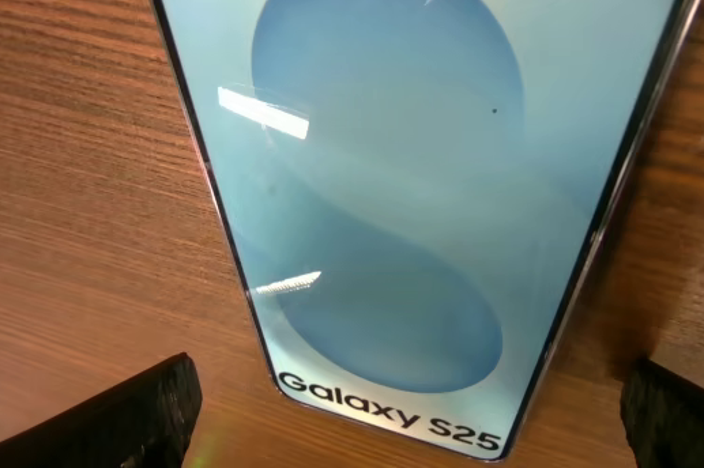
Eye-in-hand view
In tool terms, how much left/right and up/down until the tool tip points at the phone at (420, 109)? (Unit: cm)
right 0.1 cm, up 5.9 cm
